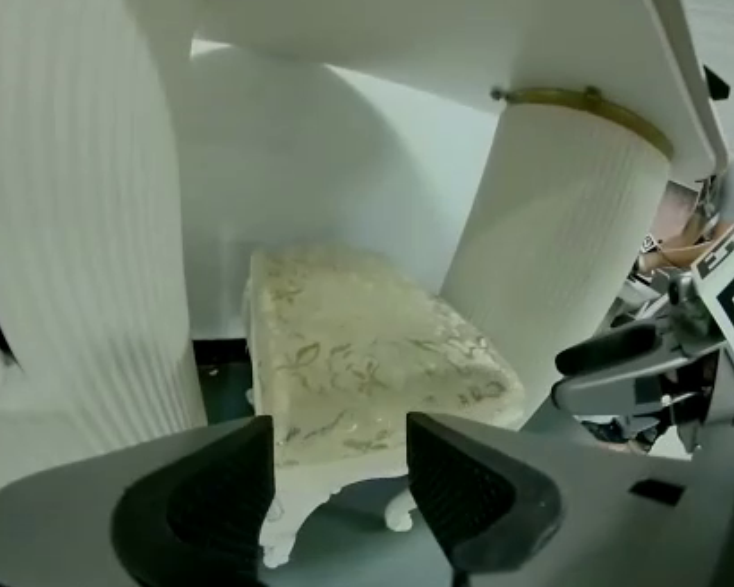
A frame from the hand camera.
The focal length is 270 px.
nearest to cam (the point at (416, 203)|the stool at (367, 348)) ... The stool at (367, 348).
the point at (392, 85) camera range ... 48.9 cm.
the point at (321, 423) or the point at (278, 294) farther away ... The point at (278, 294).
